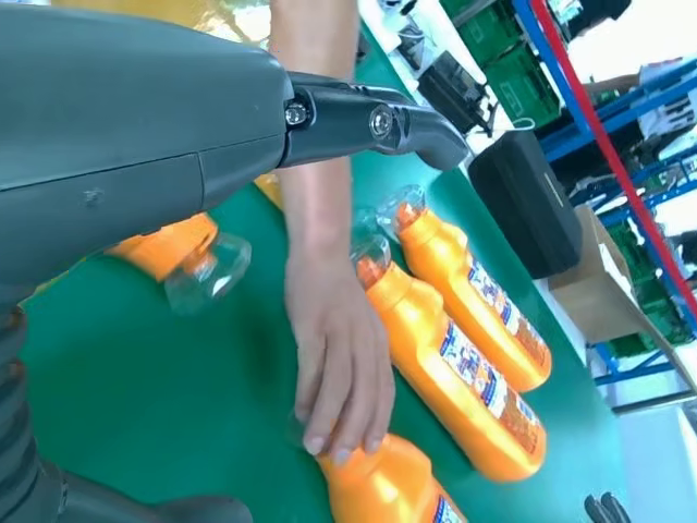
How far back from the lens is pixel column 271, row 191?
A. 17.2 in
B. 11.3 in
A.
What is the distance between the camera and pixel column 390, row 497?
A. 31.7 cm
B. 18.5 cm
A.
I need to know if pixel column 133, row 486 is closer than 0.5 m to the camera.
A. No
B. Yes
B.
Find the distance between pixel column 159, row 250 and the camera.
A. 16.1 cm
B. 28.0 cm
B.
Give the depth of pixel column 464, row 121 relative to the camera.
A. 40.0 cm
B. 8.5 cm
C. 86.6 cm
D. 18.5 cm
C.
